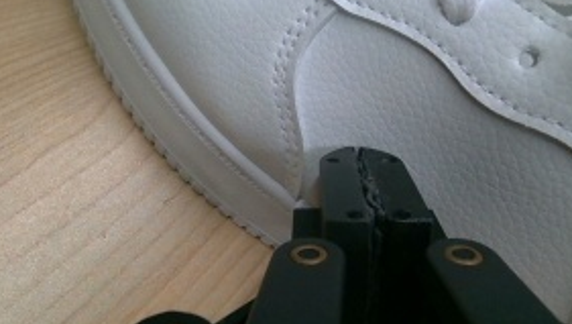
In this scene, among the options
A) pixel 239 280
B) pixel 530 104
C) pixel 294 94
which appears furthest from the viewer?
pixel 239 280

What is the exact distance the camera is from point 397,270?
0.261 feet

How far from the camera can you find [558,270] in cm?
8.7

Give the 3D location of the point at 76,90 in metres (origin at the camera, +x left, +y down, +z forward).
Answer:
(0.061, -0.021, 0.134)

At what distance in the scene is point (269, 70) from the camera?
110mm

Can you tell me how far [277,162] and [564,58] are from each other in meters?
0.063

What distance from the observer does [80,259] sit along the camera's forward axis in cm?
11.8

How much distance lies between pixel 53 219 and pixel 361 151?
83 millimetres

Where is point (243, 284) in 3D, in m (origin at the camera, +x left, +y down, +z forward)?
(0.012, 0.036, 0.131)

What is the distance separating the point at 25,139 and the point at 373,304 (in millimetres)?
103

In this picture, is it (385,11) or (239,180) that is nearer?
(385,11)

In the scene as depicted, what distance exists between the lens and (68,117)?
13.1 cm

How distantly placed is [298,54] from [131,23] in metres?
0.047

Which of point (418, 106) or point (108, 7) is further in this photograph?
point (108, 7)

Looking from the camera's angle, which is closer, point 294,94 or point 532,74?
point 532,74

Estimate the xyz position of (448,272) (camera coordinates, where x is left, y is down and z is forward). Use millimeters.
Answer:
(-25, 17, 66)

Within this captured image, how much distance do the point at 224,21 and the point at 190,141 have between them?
0.034 metres

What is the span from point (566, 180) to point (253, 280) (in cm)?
8.7

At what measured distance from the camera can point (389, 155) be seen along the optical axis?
0.310 ft

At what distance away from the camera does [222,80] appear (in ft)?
0.376

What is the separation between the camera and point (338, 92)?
108 millimetres

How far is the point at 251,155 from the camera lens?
4.49 inches

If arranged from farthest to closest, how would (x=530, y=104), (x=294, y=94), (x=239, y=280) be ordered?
(x=239, y=280), (x=294, y=94), (x=530, y=104)
